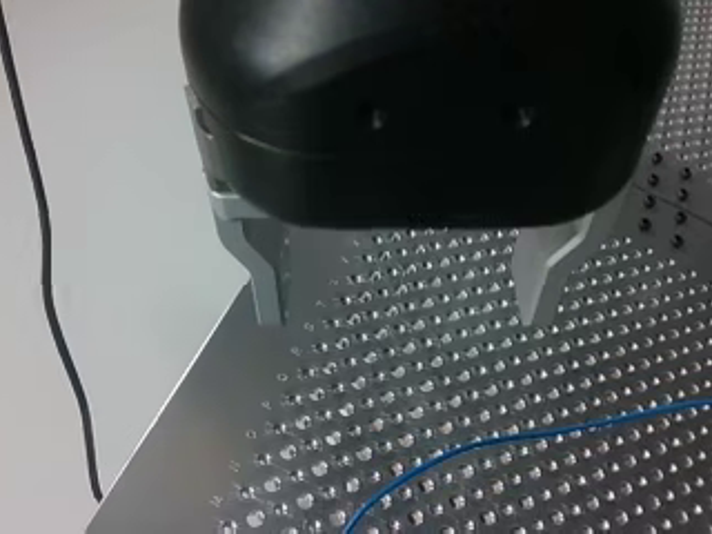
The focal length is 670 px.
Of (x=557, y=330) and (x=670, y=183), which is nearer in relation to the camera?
(x=557, y=330)

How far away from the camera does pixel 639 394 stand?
0.468 meters

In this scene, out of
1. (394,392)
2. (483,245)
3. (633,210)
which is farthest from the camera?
(633,210)

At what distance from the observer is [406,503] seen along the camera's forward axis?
380 mm

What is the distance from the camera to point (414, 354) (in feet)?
1.428

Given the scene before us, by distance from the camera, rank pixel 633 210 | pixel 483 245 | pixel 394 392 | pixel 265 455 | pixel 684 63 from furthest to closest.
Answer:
pixel 684 63 > pixel 633 210 > pixel 483 245 > pixel 394 392 > pixel 265 455

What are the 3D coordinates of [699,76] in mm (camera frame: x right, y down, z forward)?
(362, -200, 723)

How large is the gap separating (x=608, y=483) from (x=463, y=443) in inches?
3.86

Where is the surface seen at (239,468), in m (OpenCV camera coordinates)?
(-0.064, 0.110, 0.365)

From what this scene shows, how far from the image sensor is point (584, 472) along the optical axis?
0.423m

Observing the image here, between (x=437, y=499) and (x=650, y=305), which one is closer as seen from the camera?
(x=437, y=499)

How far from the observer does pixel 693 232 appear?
0.580 m

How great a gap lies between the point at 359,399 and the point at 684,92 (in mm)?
511

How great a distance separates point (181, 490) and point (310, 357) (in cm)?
10.9

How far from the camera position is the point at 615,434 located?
0.445m

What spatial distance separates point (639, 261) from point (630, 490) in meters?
0.194

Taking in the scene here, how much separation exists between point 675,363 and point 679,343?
20 millimetres

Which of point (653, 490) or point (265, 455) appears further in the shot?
point (653, 490)

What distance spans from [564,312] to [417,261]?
114 mm

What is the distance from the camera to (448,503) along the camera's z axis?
0.386 m

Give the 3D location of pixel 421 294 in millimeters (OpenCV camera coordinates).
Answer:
(45, 19, 464)

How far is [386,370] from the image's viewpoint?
0.423 metres

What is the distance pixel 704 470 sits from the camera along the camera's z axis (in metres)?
0.449
